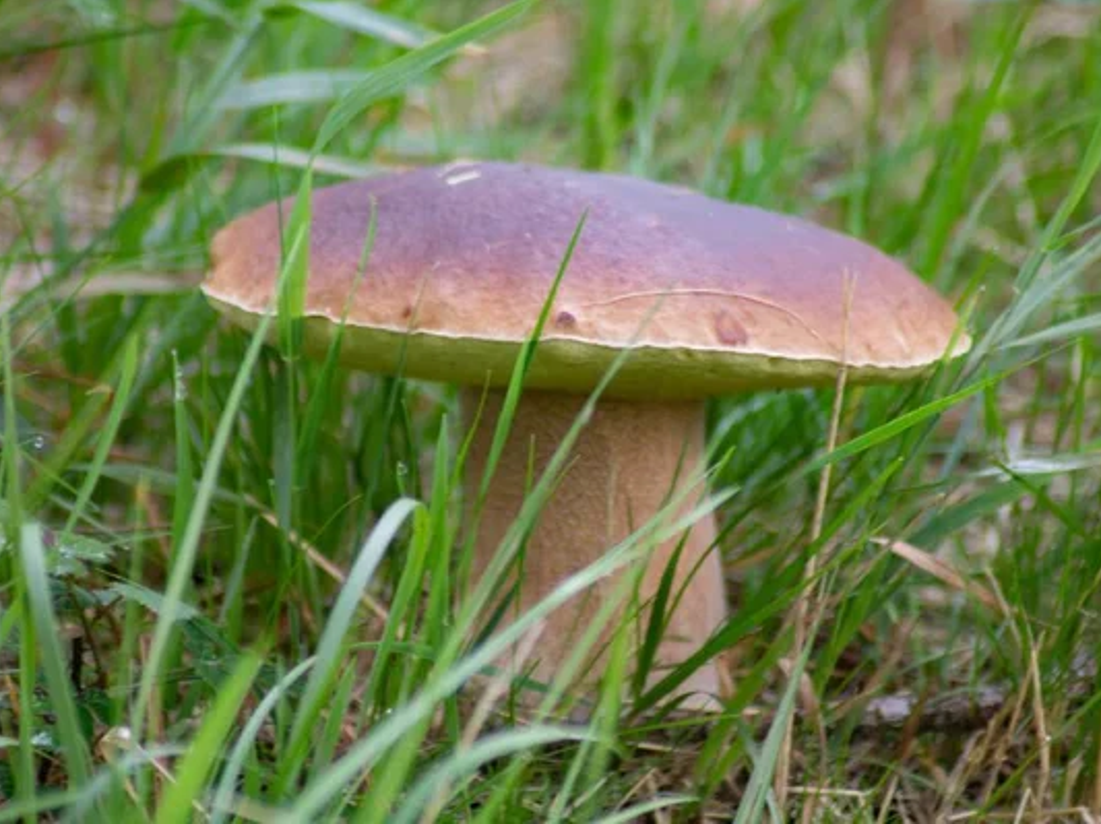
[request] Please, the length of the mushroom cap near (606, 300)? A rough figure will do. Tell me briefly.
[reply] About 14 cm.
[request] Quick one: is the mushroom stem near (600, 517) under 10 cm wide? True or false?
[reply] True
[request] Which is closest to the camera between the mushroom stem near (600, 517) and the mushroom cap near (606, 300)? Tell me briefly.
[reply] The mushroom cap, I think.
